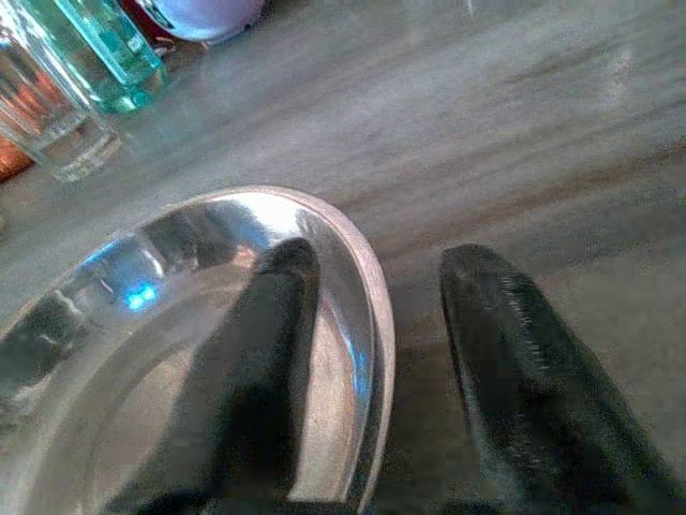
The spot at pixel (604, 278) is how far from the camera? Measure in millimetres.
Around 94 millimetres.
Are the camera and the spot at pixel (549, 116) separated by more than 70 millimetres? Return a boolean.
True
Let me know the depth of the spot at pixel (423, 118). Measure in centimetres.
Around 17.8 centimetres.
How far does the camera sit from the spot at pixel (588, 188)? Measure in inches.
Around 4.7 inches.
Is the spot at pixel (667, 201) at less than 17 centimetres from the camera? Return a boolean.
True
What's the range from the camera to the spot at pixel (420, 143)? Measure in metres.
Around 0.167 metres.
